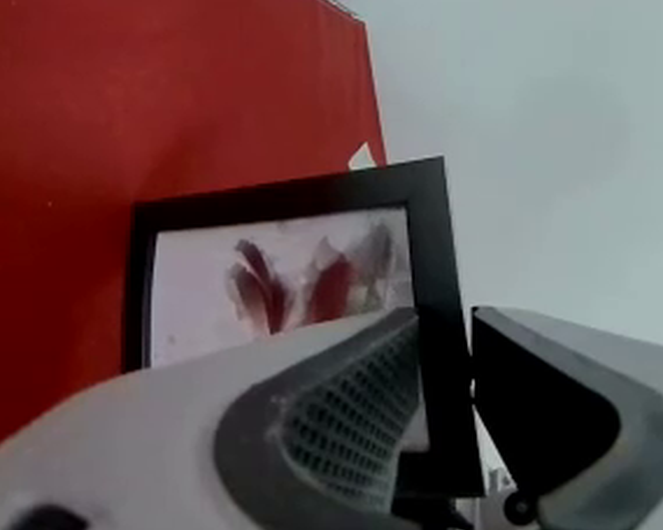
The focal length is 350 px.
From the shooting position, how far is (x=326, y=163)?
41.9 cm

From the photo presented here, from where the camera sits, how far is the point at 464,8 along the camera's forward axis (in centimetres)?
50.6

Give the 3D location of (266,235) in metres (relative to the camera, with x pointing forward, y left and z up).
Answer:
(0.136, 0.024, 0.010)

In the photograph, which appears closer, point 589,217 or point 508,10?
point 508,10

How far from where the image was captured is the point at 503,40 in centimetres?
51.3

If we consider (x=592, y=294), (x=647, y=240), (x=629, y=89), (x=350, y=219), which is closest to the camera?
(x=350, y=219)

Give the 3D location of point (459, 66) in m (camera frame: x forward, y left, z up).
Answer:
(0.565, -0.235, 0.376)

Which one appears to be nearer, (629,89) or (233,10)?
(233,10)

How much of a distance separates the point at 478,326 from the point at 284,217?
0.251ft

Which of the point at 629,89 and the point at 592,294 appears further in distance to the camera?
the point at 592,294

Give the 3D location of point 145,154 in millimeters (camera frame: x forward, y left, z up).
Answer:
(185, 103, 52)

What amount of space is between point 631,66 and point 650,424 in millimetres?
783

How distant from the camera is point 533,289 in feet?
2.457

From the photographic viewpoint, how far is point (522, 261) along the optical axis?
72.3 cm

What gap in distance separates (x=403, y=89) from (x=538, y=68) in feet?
0.921

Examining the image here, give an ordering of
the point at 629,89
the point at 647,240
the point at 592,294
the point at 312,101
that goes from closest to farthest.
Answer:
1. the point at 312,101
2. the point at 629,89
3. the point at 647,240
4. the point at 592,294

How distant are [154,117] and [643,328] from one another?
1079mm

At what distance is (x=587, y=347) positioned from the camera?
74mm

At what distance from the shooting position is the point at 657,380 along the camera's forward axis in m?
0.055

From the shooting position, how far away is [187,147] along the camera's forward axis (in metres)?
0.214

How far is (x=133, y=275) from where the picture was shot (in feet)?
0.558

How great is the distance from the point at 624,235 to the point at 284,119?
767 millimetres

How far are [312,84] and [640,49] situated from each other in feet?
2.193
